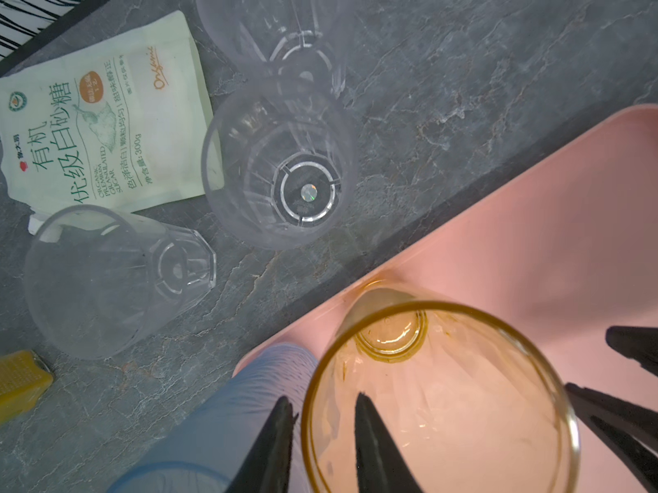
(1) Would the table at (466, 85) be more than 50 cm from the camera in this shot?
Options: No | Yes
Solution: No
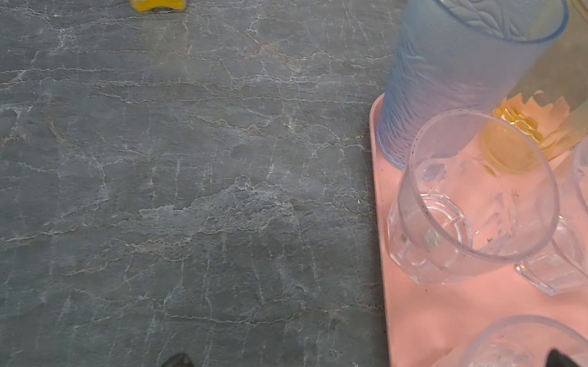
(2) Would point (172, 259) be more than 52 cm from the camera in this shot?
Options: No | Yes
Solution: No
